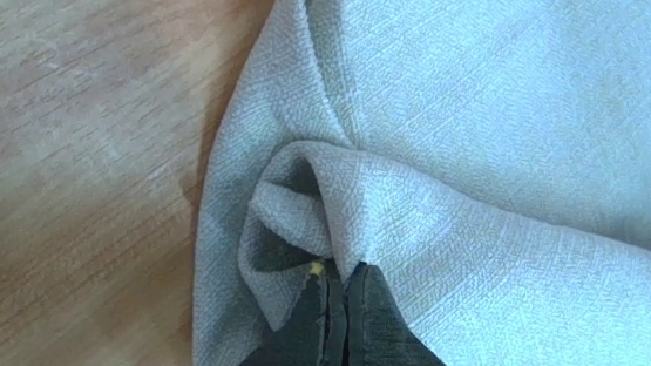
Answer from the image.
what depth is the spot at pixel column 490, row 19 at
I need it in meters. 0.197 meters
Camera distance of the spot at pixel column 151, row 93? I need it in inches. 5.7 inches
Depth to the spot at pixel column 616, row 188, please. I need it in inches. 9.8 inches
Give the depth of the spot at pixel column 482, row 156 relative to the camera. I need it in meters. 0.203 meters
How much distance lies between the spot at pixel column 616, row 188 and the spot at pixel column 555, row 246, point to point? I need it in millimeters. 68 millimeters
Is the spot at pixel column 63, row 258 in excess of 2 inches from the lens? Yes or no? Yes
